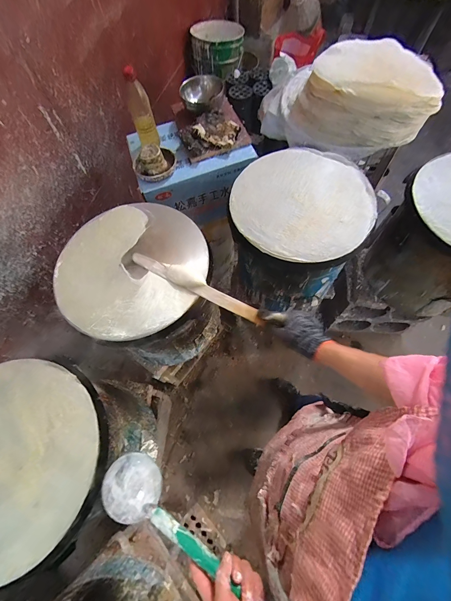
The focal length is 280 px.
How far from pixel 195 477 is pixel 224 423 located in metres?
0.253

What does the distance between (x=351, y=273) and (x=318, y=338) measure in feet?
2.597

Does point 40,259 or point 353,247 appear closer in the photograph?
point 353,247

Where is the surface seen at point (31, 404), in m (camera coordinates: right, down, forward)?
(-0.404, 0.217, 0.587)

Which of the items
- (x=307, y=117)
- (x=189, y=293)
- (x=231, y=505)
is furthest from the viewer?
(x=231, y=505)

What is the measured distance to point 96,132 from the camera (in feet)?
3.886

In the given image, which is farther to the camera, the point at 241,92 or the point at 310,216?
the point at 241,92

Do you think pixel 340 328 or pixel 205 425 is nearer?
pixel 205 425

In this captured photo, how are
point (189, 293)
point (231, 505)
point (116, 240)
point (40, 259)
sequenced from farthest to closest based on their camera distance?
point (231, 505)
point (40, 259)
point (116, 240)
point (189, 293)

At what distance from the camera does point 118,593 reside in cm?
62.8

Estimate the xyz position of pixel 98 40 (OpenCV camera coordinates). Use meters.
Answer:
(-0.490, -1.005, 1.089)

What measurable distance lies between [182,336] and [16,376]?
0.392 meters

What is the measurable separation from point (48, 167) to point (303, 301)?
100.2 centimetres

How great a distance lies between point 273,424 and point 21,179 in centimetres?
135.2

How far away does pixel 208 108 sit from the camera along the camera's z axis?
942mm

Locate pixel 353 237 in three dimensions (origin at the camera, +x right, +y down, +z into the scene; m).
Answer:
(0.323, -0.159, 0.711)

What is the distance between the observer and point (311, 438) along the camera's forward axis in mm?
525

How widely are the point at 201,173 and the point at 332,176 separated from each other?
0.408 m

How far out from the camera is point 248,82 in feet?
4.273

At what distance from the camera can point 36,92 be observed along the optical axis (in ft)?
2.908

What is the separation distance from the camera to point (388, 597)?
0.661 ft

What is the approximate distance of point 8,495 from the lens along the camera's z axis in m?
0.517

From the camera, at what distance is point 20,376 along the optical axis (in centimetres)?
62.2
